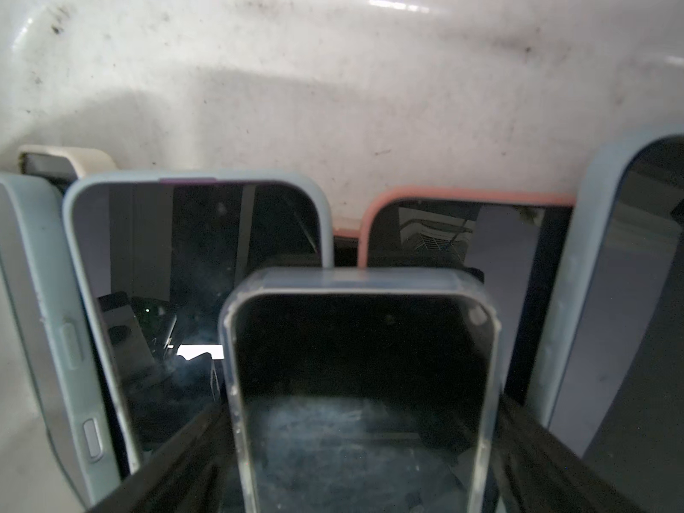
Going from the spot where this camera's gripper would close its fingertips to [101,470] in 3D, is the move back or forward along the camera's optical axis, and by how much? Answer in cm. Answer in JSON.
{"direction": "forward", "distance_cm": 2.9}

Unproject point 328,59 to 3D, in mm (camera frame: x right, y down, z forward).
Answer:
(-4, -58, 90)

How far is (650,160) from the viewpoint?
0.217 ft

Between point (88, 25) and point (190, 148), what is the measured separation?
50 millimetres

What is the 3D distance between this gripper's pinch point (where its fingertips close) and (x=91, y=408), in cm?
10.8

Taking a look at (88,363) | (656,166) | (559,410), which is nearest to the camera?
(656,166)

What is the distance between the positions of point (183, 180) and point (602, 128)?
0.119 meters

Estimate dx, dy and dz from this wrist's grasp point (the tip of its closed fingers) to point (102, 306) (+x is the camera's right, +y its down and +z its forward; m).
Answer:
(-0.088, -0.033, 0.008)

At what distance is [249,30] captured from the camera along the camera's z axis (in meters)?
0.093

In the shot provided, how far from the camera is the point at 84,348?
0.116m

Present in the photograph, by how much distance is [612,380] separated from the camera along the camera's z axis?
0.284 feet

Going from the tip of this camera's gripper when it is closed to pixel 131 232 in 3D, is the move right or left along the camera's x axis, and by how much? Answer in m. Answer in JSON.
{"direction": "left", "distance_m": 0.072}

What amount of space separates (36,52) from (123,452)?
150 millimetres

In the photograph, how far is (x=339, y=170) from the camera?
0.325ft

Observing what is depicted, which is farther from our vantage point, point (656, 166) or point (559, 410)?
point (559, 410)

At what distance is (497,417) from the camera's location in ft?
0.253

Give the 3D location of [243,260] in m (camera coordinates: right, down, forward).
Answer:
(-0.030, 0.001, 0.091)

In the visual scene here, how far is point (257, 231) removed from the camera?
0.087m

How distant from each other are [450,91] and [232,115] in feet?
0.242

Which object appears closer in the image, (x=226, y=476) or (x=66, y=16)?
(x=226, y=476)

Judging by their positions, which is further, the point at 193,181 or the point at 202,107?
the point at 202,107

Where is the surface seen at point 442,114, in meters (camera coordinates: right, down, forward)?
(0.031, -0.041, 0.086)

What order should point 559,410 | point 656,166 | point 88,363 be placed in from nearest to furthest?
point 656,166, point 559,410, point 88,363

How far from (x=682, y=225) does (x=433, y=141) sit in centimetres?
6.8

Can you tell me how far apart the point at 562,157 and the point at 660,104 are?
0.025 metres

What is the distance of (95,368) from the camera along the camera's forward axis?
12.0 centimetres

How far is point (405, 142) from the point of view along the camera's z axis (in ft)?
0.298
